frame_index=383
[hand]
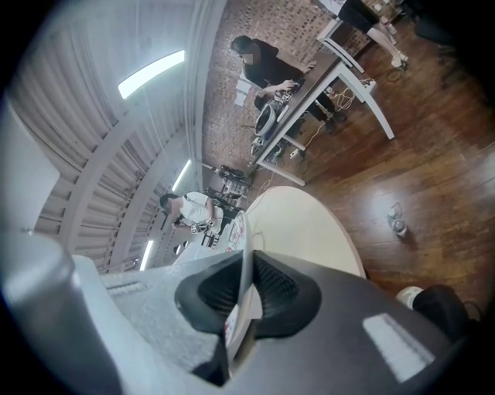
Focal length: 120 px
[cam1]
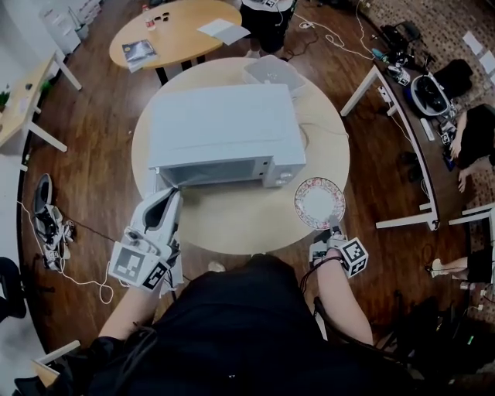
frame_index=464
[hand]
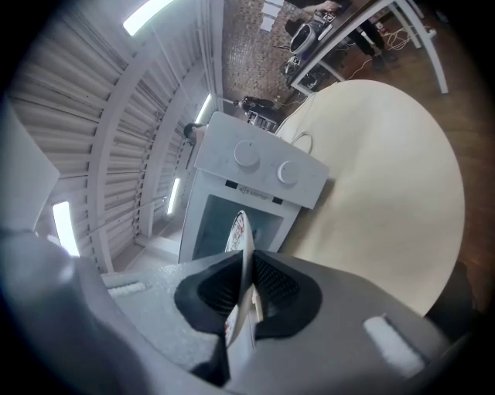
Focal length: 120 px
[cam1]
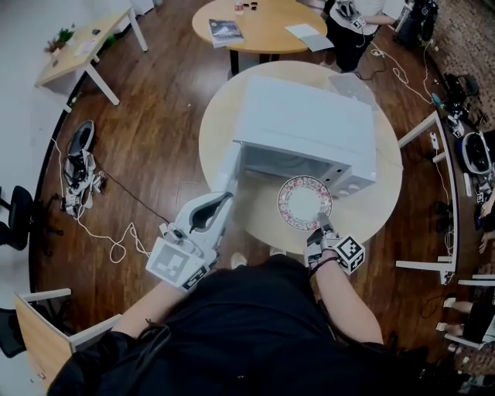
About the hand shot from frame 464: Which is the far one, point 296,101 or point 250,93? point 250,93
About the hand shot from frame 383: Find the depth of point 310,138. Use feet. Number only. 5.4
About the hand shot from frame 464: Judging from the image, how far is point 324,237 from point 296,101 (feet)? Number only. 11.6
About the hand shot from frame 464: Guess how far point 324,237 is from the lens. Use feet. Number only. 0.6
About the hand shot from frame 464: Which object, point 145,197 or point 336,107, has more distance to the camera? point 145,197
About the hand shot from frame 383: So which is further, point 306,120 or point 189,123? point 189,123
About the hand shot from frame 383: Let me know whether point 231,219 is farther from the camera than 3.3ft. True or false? true
